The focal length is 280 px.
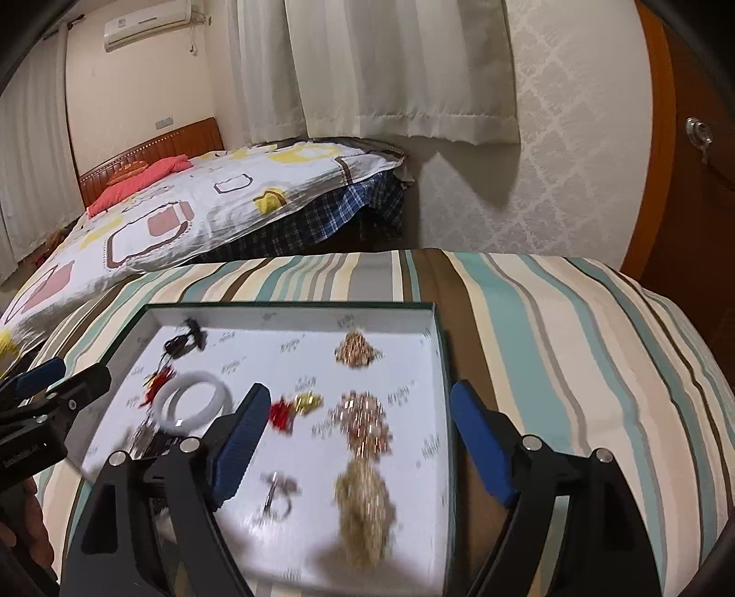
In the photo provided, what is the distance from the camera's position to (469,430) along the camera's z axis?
0.294 ft

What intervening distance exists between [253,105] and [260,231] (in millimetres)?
988

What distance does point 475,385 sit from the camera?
199 mm

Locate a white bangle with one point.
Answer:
(192,402)

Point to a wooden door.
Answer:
(689,160)

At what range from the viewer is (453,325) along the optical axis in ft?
0.811

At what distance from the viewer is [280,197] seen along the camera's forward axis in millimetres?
655

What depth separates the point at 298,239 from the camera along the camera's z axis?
2.480 ft

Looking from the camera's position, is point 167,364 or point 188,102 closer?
point 167,364

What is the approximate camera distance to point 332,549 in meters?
0.121

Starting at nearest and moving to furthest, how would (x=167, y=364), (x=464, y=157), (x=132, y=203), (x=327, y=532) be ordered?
(x=327, y=532), (x=167, y=364), (x=464, y=157), (x=132, y=203)

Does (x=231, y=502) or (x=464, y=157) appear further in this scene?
(x=464, y=157)

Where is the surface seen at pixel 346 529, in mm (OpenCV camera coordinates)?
(-8, 124, 128)

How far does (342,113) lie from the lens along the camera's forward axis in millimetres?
773

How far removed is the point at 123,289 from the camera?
39.7cm

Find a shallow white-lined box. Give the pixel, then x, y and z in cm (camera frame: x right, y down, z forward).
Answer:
(294, 317), at (-5.9, 0.3, 25.4)

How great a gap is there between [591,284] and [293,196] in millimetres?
673

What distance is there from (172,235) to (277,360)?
0.537 m

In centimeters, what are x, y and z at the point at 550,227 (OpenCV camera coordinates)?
(49.5, -22.6, 58.1)

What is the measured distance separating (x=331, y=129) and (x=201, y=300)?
0.875 metres
